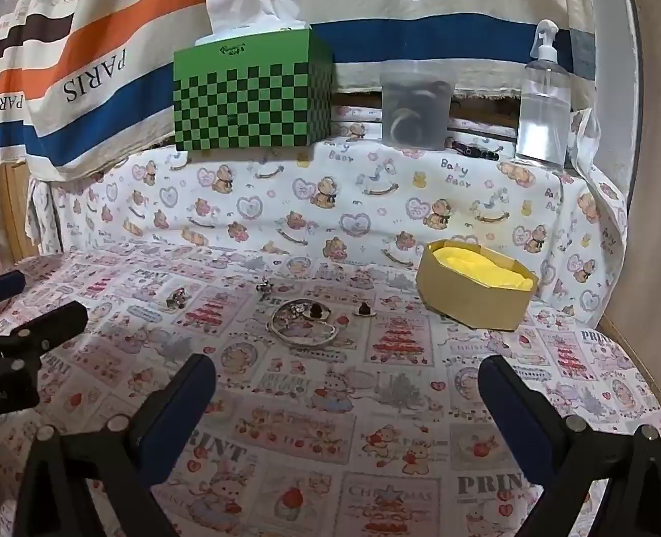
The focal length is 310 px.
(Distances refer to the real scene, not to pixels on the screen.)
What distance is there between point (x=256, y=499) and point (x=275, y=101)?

The real-world distance between point (x=256, y=499) and point (x=275, y=101) is approximately 335 millimetres.

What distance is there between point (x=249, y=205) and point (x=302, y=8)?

The real-world distance between point (x=249, y=205) and point (x=302, y=8) is approximately 274 millimetres.

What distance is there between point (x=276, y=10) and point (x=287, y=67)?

The real-world distance between point (x=276, y=10) and point (x=287, y=67) is approximately 132 millimetres.

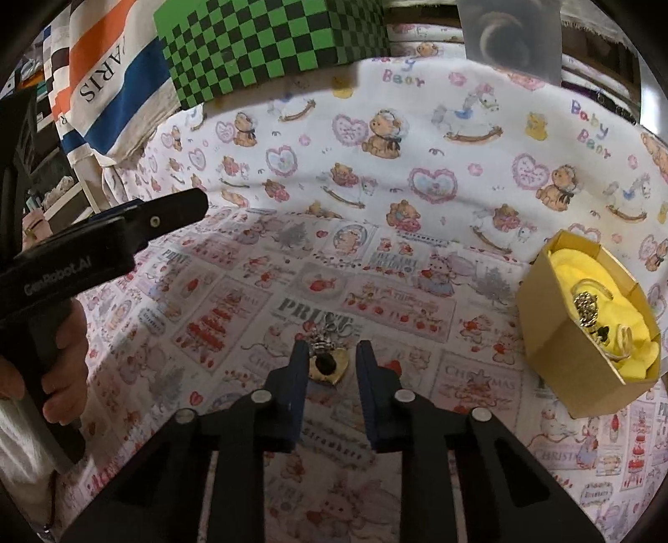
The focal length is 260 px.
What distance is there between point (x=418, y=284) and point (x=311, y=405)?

The real-world distance between point (x=418, y=284) and point (x=311, y=405) is approximately 104 millimetres.

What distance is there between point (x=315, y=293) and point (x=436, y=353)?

The real-world distance between point (x=315, y=293) and point (x=436, y=353) is approximately 89 millimetres.

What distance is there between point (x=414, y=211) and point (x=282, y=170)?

The real-world distance between point (x=414, y=211) and point (x=282, y=170) is approximately 123 millimetres.

